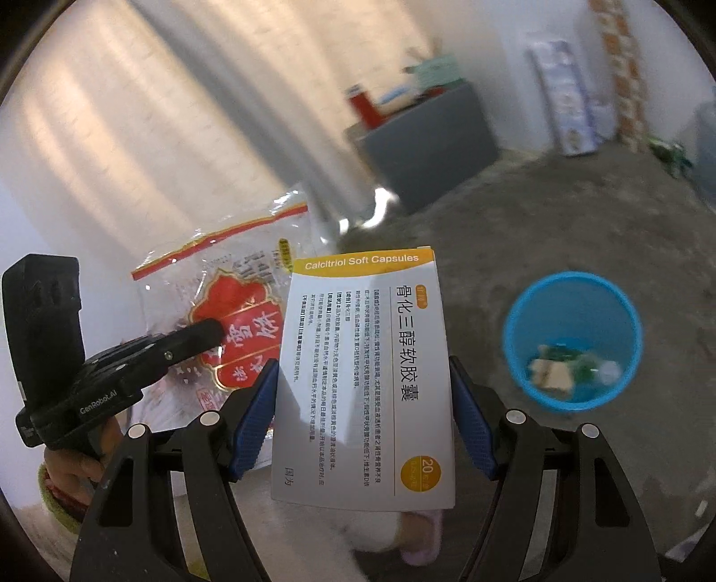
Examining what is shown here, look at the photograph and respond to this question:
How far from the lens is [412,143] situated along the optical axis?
91.0 cm

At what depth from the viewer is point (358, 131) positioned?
0.95m

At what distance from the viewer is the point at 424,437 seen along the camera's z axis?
0.312ft

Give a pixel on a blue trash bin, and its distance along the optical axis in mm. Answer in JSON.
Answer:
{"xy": [573, 340], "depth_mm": 434}

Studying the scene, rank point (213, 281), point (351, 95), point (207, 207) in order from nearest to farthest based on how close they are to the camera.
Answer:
1. point (213, 281)
2. point (351, 95)
3. point (207, 207)

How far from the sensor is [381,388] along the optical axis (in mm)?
109

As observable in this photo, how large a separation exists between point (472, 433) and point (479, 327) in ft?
2.06

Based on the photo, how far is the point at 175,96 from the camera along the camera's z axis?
0.69 metres

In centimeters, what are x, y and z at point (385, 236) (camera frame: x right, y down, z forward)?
(7.9, -21.5, 109.2)

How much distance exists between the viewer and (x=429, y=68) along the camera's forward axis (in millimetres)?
779

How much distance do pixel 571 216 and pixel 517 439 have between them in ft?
3.00

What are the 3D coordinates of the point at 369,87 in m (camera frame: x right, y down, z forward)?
(0.016, -0.880, 0.949)

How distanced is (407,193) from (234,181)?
0.74 meters

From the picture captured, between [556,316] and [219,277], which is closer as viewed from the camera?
[219,277]

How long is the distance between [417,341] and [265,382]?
6.8 cm

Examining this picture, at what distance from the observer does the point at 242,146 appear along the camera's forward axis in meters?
0.94

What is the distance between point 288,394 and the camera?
0.11 meters

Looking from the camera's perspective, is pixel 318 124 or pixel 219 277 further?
pixel 318 124
